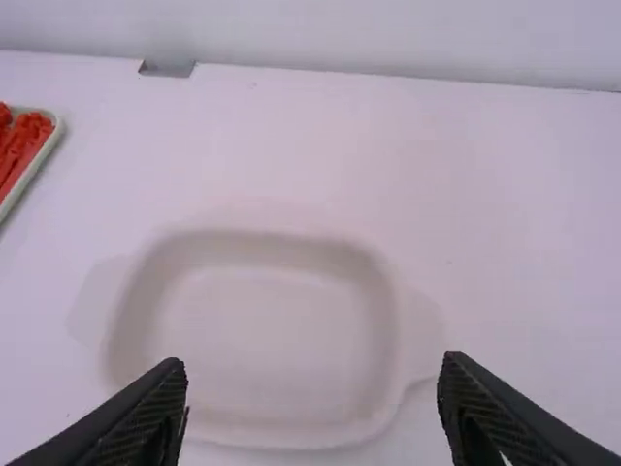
### The point at x=568, y=144 — depth?
404 mm.

### Depth to the point at x=415, y=106, please.
Close to 433 mm.

### How far away from the viewer does the point at x=326, y=14 sit?
Somewhere near 430 mm.

### Is distance camera to the point at x=467, y=270 smaller than 500 mm?
yes

### From the camera, how far is the point at x=300, y=203?
Its depth is about 349 mm.

### If I'm looking through this camera, how far away is the point at x=58, y=312?
It's about 284 mm away.

### Quick one: depth of the point at x=144, y=266?
I'd estimate 267 mm.

